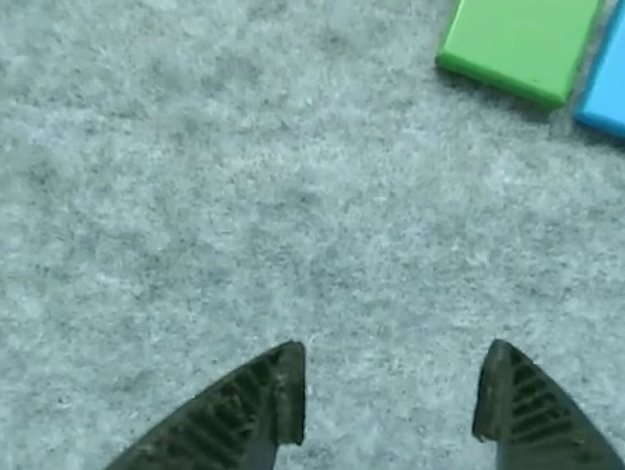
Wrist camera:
Input: From where this photo was taken, how far away is the green square near (524, 17)?
Output: About 0.162 m from the camera.
Input: Looking at this photo, what's the depth of the spot at pixel (106, 308)?
Output: 0.175 m, roughly.
Input: Along the viewing direction, how far away is the desk near (162, 184)?
Output: I'd estimate 0.175 m.
Input: What's the distance between the spot at pixel (500, 212) and the desk near (162, 184)?
Output: 0.091 m
Input: The spot at pixel (436, 304) is how far from the camera?
Output: I'd estimate 0.170 m.
Input: The spot at pixel (436, 304) is how far from the spot at pixel (106, 308)?
Output: I get 0.089 m.
Input: please estimate depth for the spot at pixel (500, 212)
Output: The camera is 0.169 m from the spot at pixel (500, 212).
